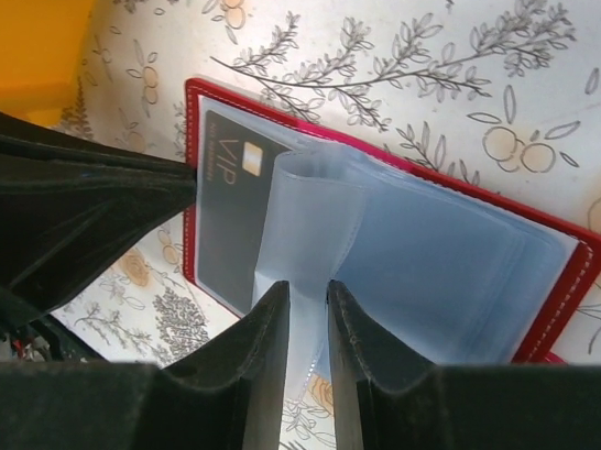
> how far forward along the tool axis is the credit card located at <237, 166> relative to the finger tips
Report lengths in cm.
I'd say 4.7 cm.
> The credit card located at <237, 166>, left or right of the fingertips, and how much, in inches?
Maybe 1.1 in left.
